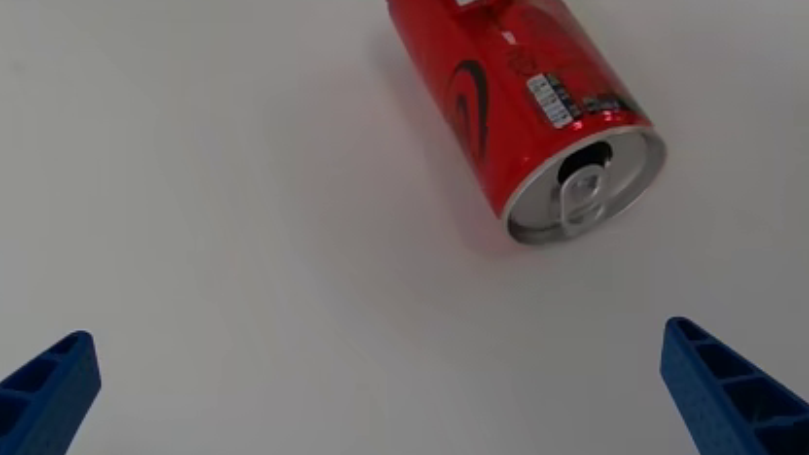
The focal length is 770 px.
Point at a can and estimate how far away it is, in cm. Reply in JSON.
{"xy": [520, 78], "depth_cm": 22.0}
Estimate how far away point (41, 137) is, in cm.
30.2
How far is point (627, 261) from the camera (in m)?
0.23
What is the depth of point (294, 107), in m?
0.29
